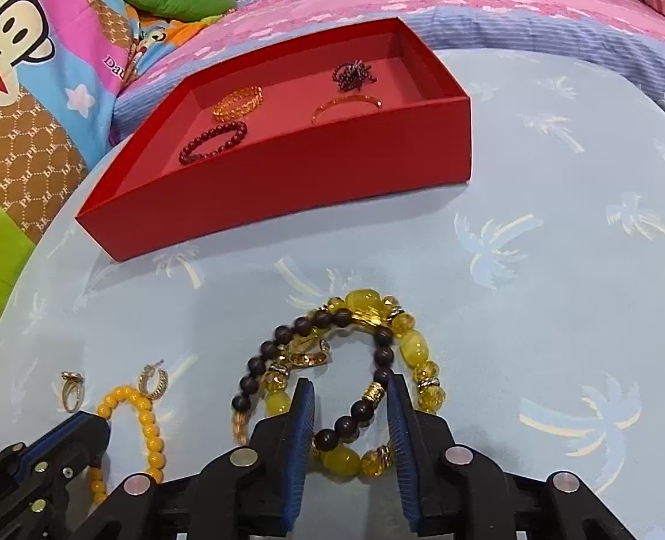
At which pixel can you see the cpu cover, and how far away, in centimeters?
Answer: I can't spot any cpu cover.
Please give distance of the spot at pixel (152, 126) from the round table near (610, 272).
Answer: Somewhere around 35.0 centimeters.
